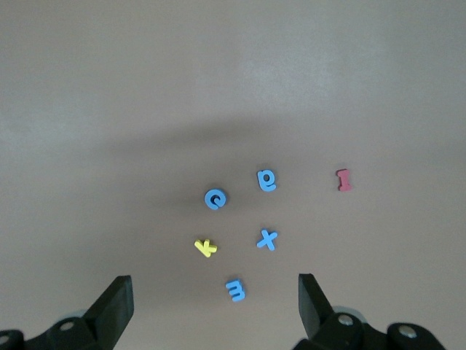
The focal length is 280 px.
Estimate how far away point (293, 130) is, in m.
0.407
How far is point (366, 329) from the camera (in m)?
0.102
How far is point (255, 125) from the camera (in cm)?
40.9
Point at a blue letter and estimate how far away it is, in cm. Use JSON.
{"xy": [215, 198], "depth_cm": 43.5}
